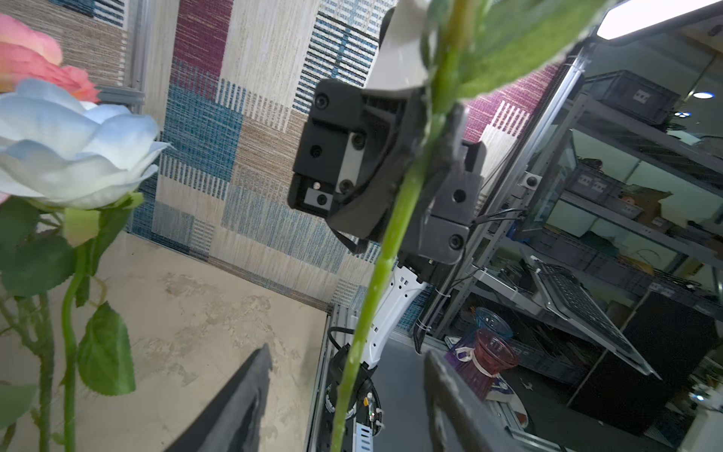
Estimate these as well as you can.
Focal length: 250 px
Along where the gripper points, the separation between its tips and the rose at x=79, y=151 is 0.046 meters.
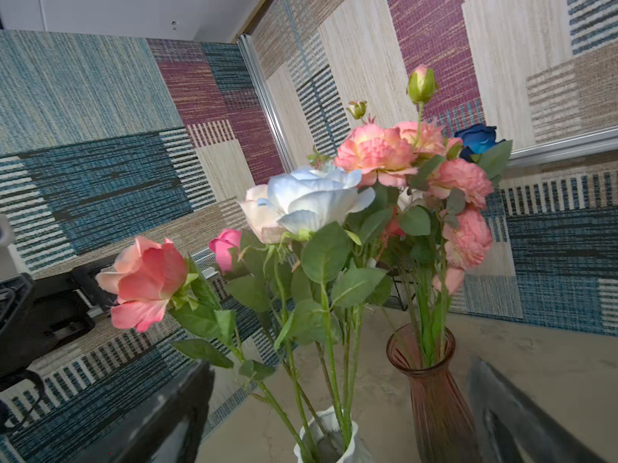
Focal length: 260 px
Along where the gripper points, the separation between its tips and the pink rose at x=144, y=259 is 0.114 meters.
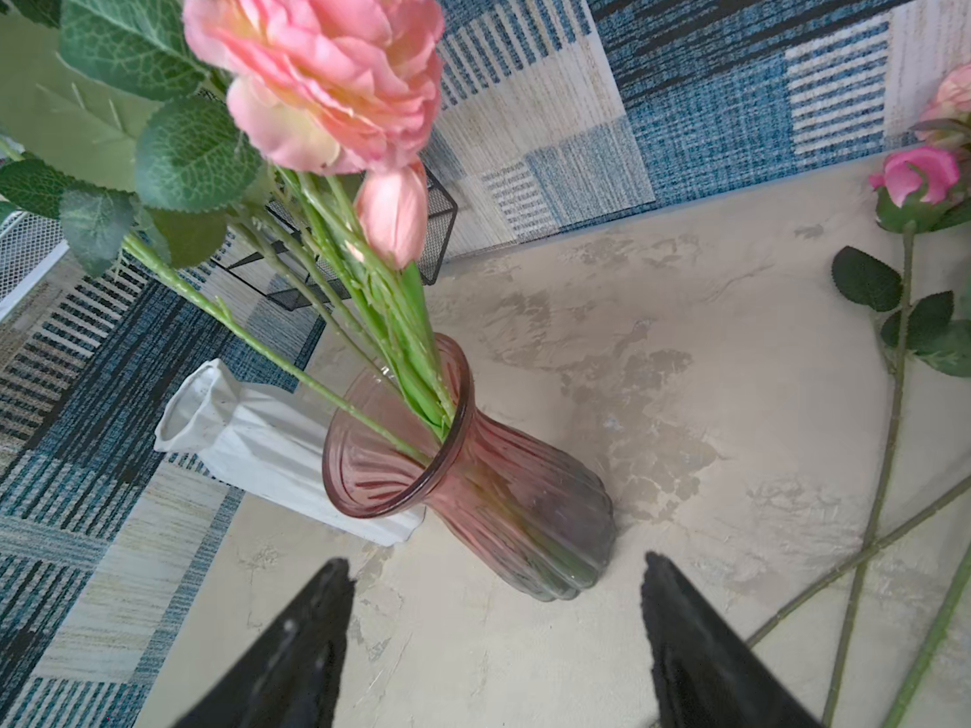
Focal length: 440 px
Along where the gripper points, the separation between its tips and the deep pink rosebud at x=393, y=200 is 0.115 meters.
